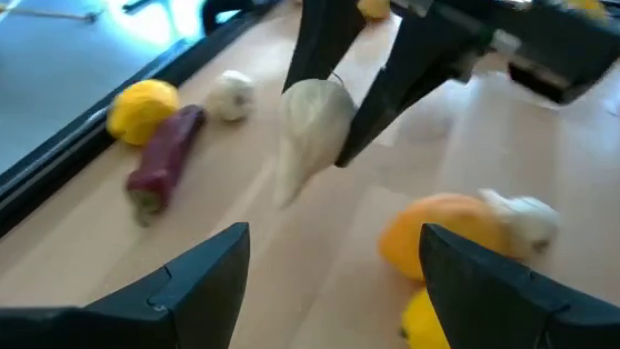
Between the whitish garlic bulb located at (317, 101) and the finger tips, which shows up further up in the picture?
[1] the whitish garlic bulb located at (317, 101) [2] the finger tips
1

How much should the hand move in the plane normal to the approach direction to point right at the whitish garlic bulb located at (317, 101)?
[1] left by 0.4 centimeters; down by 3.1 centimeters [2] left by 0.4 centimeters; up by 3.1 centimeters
2

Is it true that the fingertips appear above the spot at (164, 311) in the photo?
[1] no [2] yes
2

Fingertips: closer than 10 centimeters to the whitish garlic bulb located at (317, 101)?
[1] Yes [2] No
1

